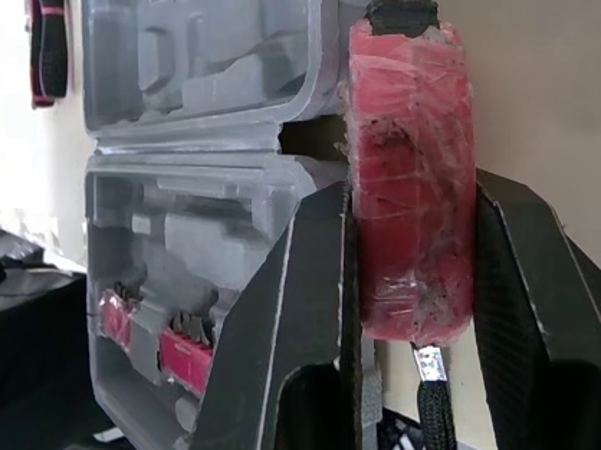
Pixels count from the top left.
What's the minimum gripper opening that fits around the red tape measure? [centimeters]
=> 1.8
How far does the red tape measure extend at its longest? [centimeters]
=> 4.5
